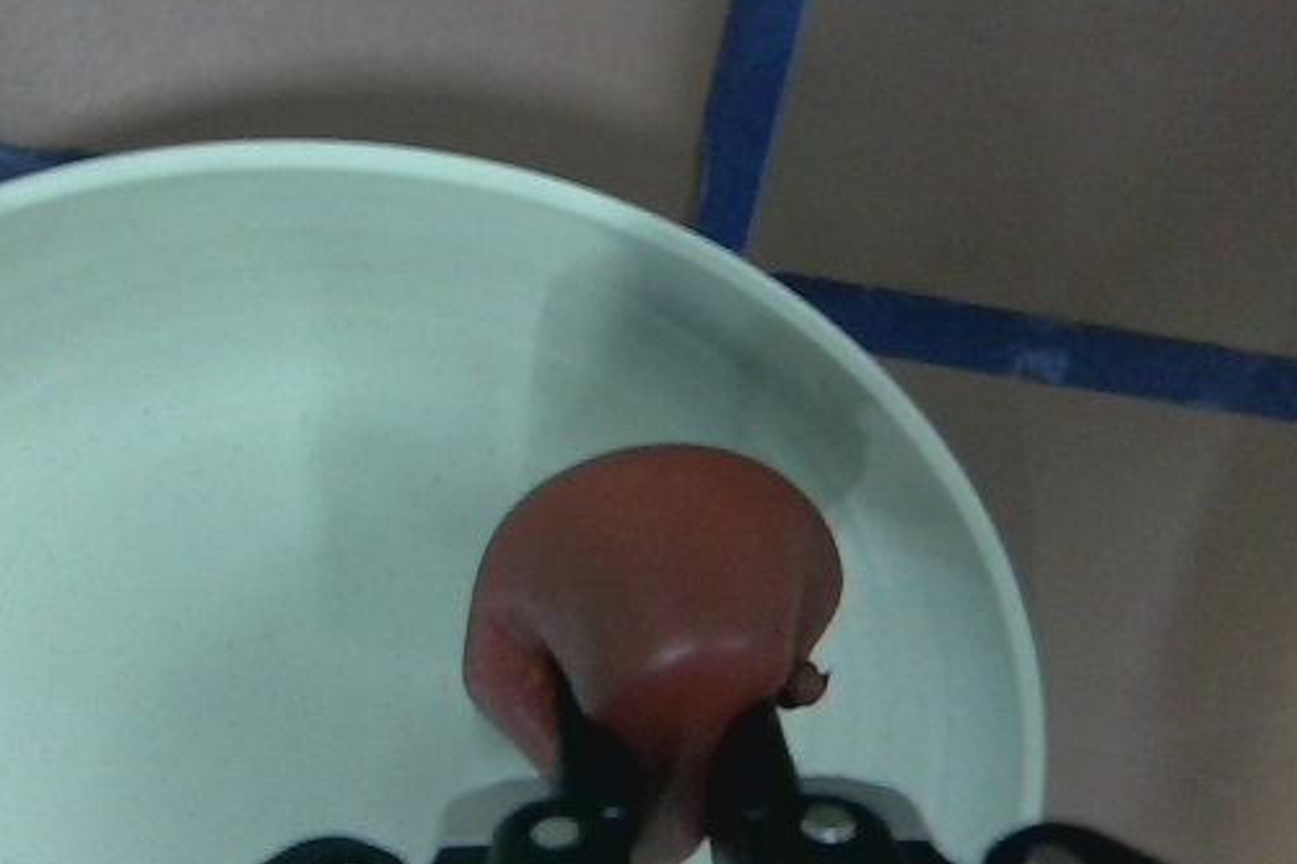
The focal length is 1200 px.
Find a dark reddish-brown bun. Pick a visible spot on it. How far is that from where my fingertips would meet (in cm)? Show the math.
Where the fingertips would meet: at (655, 737), depth ≈ 16.0 cm
Dark reddish-brown bun: at (660, 574), depth ≈ 13.8 cm
Ahead = object depth - fingertip depth = 13.8 - 16.0 = -2.2 cm
Right of the fingertips ≈ -0.1 cm
Down from the fingertips ≈ -2.7 cm
Total distance = sqrt(ahead^2 + right^2 + down^2) = sqrt((-2.2)^2 + (-0.1)^2 + (-2.7)^2) = 3.5 cm
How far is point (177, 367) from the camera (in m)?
0.161
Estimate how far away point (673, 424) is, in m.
0.169
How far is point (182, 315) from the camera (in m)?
0.157
